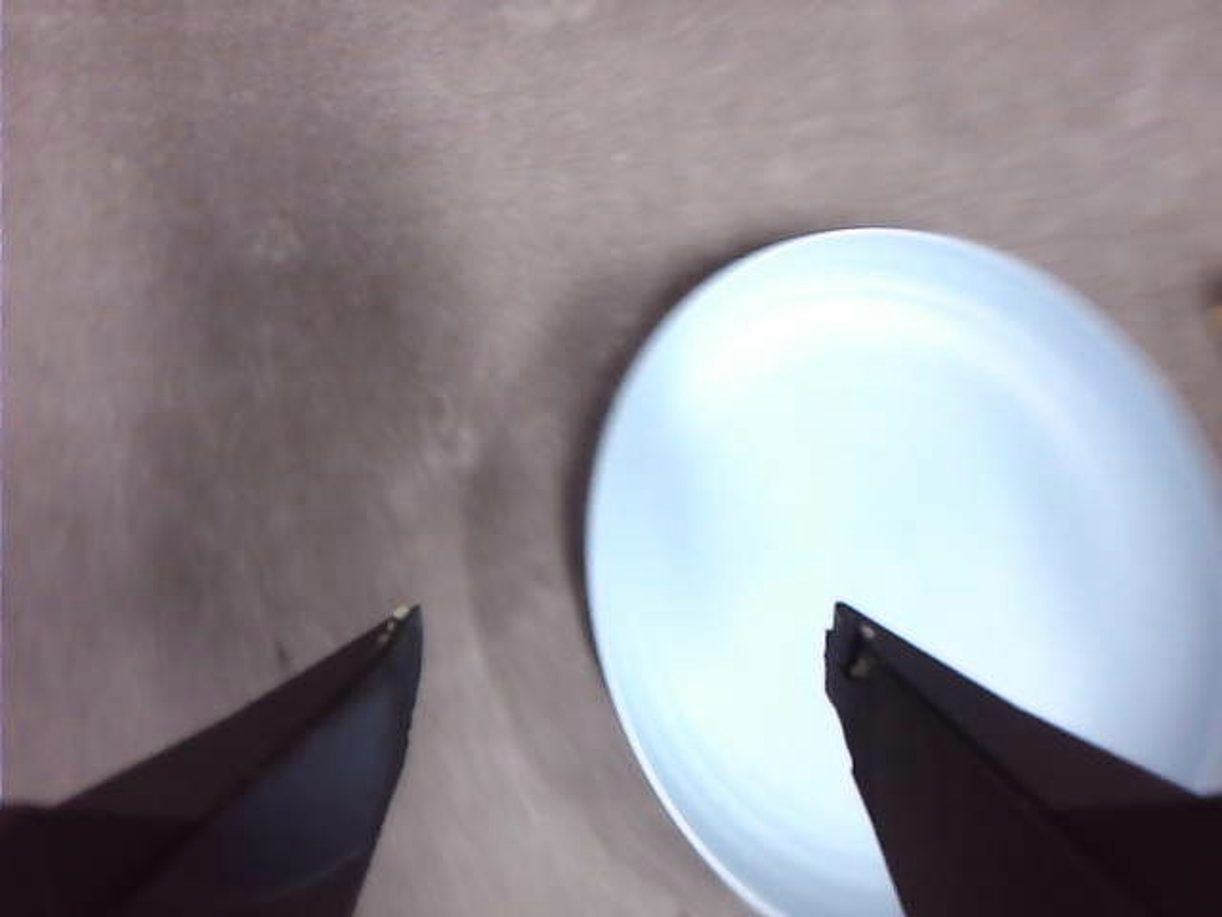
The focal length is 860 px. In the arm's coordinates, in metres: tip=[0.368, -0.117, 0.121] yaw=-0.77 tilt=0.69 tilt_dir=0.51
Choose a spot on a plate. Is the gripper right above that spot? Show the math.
Plate: at (884, 421)
Where the gripper would land: (537, 675)
Error right in the picture ≈ 0.106 m
Error up in the picture ≈ 0.078 m
Picture right, in the arm's axes = (cos(yaw), sin(yaw)) = (cos(-0.77), sin(-0.77)) = (0.718, -0.696)
Picture up, in the arm's axes = (-sin(yaw), cos(yaw)) = (0.696, 0.718)
Move = error right × picture right + error up × picture up = 0.106 × (0.718, -0.696) + 0.078 × (0.696, 0.718) = (0.130, -0.018) m
Target = tip + move = (0.368, -0.117) + (0.130, -0.018) = (0.498, -0.135) m
Distance to move = √(0.130² + (-0.018)²) = 0.131 m
Lined up (within 0.02 m)? 0.131 ≥ 0.02, so no
